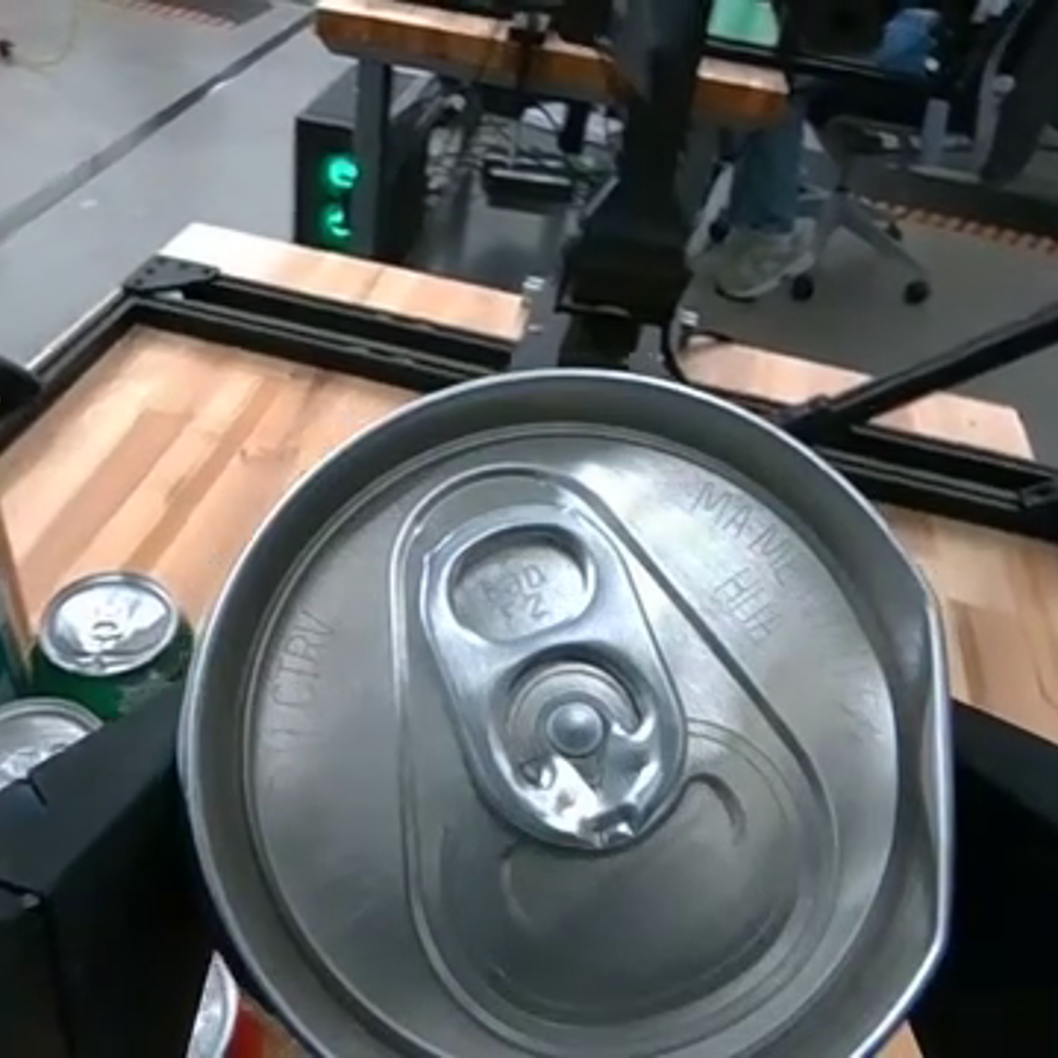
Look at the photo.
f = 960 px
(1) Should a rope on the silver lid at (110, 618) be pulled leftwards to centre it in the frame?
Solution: no
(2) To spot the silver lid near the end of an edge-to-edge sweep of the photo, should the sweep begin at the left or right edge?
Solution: right
